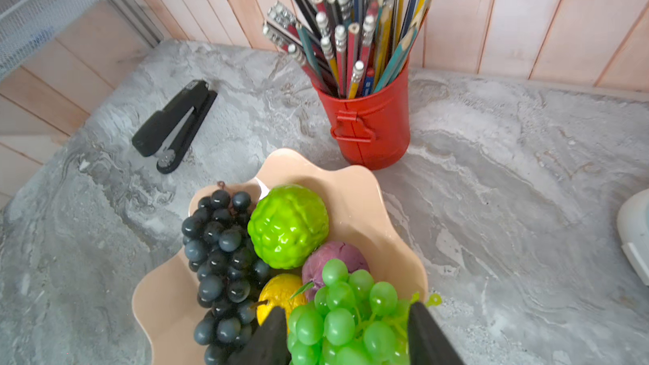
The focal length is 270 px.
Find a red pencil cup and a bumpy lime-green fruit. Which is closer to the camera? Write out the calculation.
Red pencil cup: pixel (369, 122), depth ≈ 25.5 cm
Bumpy lime-green fruit: pixel (289, 219), depth ≈ 22.6 cm
Compare the depths: 22.6 < 25.5
Closer to the camera: bumpy lime-green fruit
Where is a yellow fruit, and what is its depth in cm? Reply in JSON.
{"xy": [281, 287], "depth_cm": 22.4}
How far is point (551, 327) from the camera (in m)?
0.219
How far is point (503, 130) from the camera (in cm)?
31.2
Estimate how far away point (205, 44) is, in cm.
56.0
